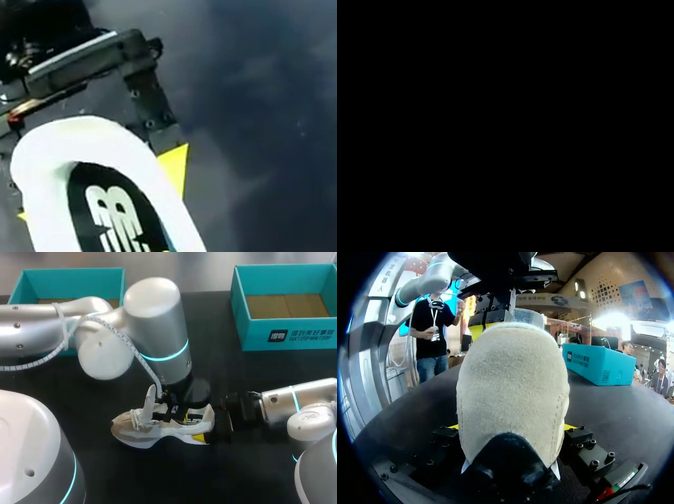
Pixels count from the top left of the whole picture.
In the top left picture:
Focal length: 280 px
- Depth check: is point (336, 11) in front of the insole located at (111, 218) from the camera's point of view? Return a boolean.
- false
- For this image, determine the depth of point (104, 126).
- 115 mm
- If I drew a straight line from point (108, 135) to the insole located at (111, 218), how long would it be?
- 76 mm
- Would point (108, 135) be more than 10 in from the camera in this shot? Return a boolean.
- false
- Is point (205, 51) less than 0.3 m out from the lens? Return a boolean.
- true
